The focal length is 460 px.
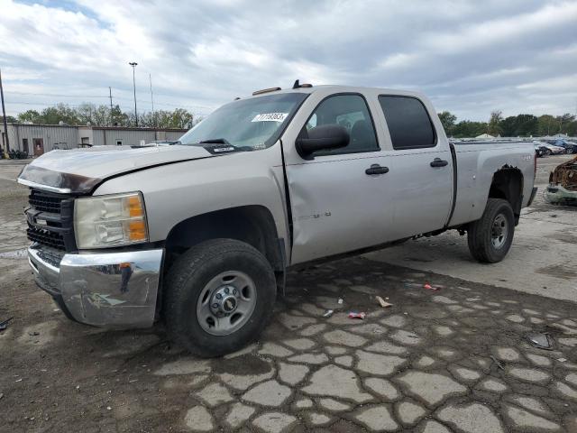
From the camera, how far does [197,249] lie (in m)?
3.01

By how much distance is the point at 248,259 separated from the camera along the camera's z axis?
10.1 feet

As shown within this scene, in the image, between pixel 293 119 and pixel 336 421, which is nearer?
pixel 336 421

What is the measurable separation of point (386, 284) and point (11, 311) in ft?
11.8

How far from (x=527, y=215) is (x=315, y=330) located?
7945 mm

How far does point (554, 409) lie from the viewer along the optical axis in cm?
254

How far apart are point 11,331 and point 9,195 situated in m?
11.5

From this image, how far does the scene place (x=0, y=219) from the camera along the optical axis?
9.09 meters

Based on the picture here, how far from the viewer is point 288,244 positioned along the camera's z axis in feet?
11.3

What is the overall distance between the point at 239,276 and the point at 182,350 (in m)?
0.73

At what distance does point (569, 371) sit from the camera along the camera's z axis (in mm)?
2973

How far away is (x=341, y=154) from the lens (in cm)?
377

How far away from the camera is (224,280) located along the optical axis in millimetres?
3105

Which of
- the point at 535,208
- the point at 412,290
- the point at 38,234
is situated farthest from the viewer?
the point at 535,208

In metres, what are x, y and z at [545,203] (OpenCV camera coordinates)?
(6.47, -0.33, 11.48)

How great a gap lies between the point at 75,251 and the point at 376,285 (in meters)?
3.06

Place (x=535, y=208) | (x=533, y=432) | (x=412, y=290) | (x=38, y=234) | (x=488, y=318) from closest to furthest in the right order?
1. (x=533, y=432)
2. (x=38, y=234)
3. (x=488, y=318)
4. (x=412, y=290)
5. (x=535, y=208)

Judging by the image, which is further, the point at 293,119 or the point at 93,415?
the point at 293,119

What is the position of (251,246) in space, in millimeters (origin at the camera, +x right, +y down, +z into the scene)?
(-258, 213, 3221)

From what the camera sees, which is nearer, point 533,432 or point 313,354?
point 533,432

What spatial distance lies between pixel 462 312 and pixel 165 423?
271cm

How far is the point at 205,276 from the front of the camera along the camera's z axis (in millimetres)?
2910

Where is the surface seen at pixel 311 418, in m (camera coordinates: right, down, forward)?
(0.12, 1.10, 2.48)
